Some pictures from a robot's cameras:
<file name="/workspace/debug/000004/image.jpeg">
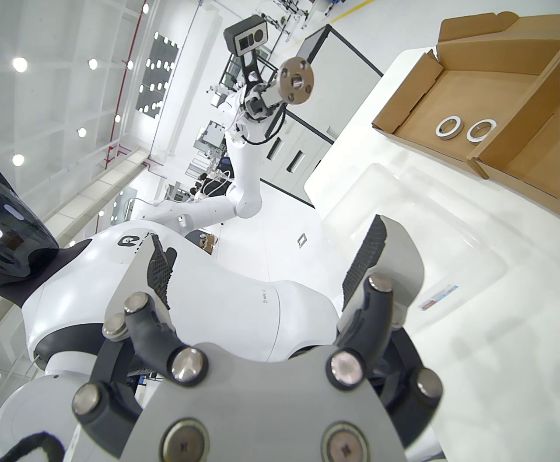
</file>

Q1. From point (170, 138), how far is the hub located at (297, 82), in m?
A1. Just about 5.83m.

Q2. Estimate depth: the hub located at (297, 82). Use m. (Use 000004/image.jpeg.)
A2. It's about 0.27m away.

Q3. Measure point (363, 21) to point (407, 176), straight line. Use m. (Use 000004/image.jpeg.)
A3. Best guess: 3.46m.

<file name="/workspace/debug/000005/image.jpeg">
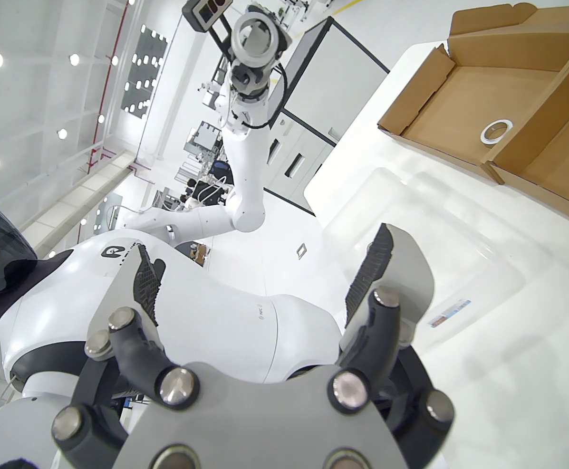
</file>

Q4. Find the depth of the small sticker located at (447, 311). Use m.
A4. Around 0.36m.

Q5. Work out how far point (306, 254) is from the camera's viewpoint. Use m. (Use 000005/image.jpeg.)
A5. Roughly 1.86m.

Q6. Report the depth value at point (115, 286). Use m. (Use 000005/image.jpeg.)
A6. That's 0.09m.

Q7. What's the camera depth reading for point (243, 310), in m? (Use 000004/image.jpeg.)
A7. Estimated at 0.44m.

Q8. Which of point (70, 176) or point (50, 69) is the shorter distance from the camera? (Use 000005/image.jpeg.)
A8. Point (50, 69) is closer to the camera.

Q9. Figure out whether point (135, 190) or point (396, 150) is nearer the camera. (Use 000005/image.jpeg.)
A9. Point (396, 150) is nearer the lens.

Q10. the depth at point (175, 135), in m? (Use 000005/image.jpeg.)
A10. Estimated at 4.78m.

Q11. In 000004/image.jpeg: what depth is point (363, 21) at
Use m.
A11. 2.55m.

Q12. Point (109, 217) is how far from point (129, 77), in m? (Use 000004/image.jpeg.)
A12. About 3.27m.

